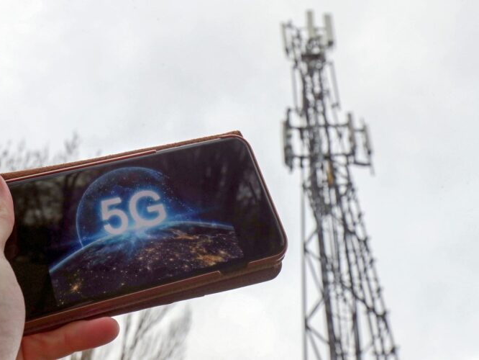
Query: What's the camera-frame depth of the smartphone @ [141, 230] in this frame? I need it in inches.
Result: 16.7in
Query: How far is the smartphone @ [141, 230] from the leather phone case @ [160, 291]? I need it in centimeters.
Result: 3.5cm
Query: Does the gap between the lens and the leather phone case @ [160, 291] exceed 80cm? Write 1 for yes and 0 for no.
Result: 0
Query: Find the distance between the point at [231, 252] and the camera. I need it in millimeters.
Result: 424mm
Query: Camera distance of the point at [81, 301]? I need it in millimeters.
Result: 413mm
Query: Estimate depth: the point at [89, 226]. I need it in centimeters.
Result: 42.6cm
